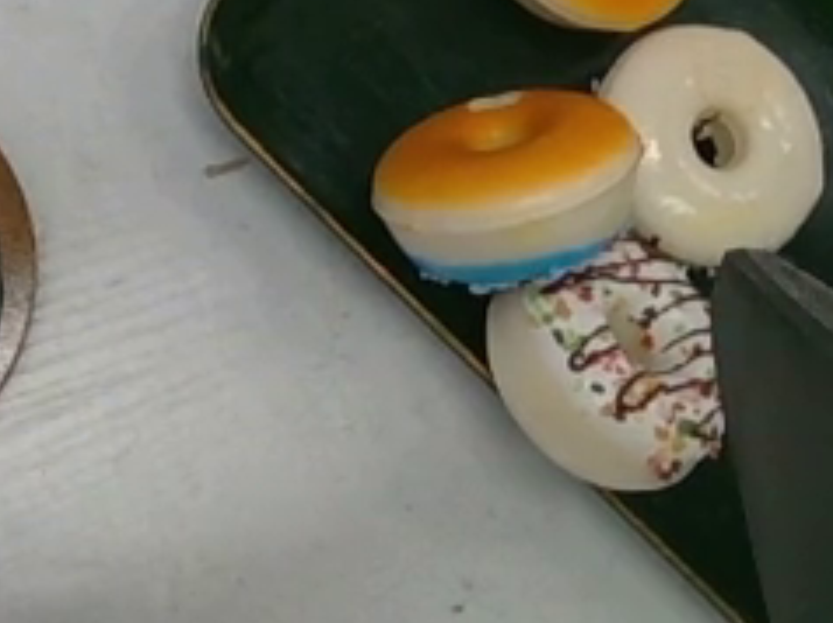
<question>If this photo were rotated 180 degrees, which side would the cream donut near <600, 351> be on, left or right?
a: left
b: right</question>
<answer>a</answer>
<question>Sorting detections by x ascending, would the cream donut near <600, 351> come before or after an object sitting exactly at the image centre?
a: before
b: after</question>
<answer>b</answer>
